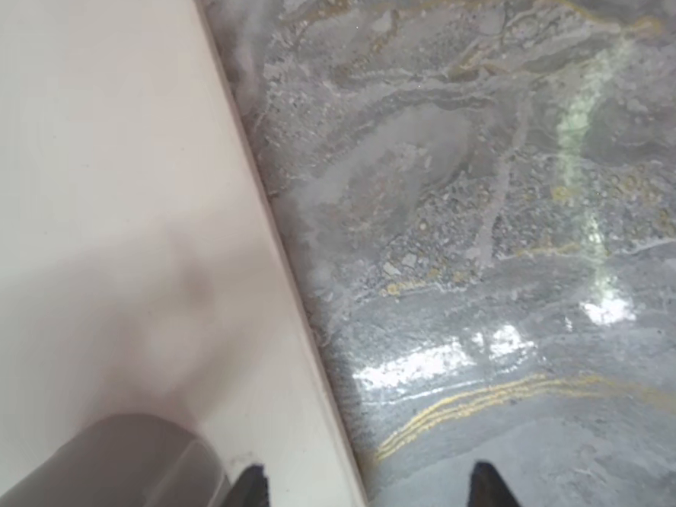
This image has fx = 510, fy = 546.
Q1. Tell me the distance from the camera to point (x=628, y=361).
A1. 16.8 centimetres

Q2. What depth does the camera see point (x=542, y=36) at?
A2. 15.1 centimetres

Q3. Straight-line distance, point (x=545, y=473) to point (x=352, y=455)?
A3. 6.8 centimetres

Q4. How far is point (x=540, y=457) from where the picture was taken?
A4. 18.3 centimetres

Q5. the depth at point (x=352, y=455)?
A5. 19.2 centimetres

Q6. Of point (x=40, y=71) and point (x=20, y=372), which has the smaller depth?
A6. point (x=40, y=71)

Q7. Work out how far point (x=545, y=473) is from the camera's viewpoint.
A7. 18.3 centimetres

